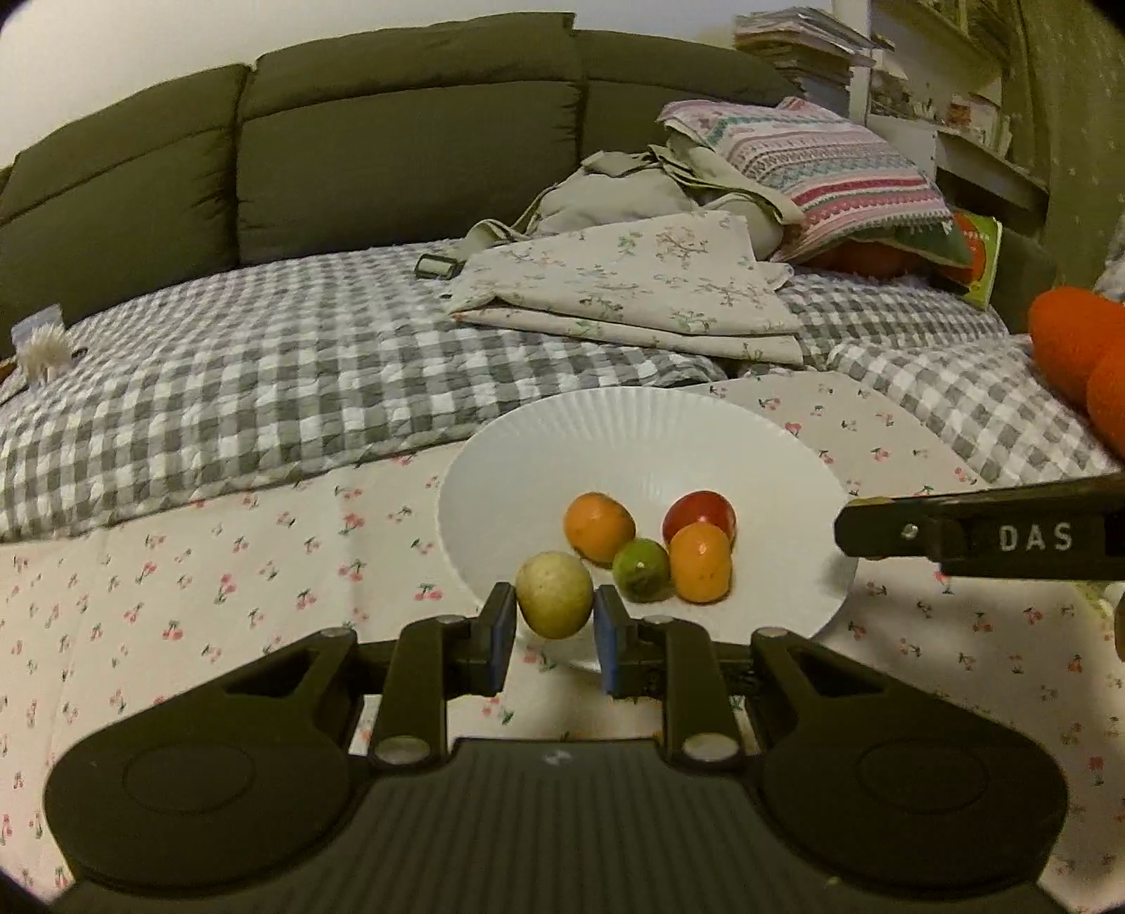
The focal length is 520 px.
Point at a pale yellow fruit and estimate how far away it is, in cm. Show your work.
Location: (553, 582)
Edge pixels: (549, 552), (561, 637)
Size in the image = sqrt((561 - 549)^2 + (637 - 552)^2) = 86 px
Physical size: about 2.5 cm
Depth = focal length * physical size / size in the image = 520 * 2.5 / 86 = 15.1 cm
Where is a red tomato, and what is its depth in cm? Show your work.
Location: (701, 505)
Edge pixels: (665, 515), (735, 518)
Size in the image = sqrt((735 - 665)^2 + (518 - 515)^2) = 70 px
Physical size: about 3.6 cm
Depth = focal length * physical size / size in the image = 520 * 3.6 / 70 = 26.7 cm
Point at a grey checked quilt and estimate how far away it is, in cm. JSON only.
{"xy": [982, 394], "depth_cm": 31.0}
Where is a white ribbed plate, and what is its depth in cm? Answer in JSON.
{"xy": [642, 446], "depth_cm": 32.3}
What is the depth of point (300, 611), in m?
0.242
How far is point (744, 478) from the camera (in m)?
0.296
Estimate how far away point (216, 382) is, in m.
0.329
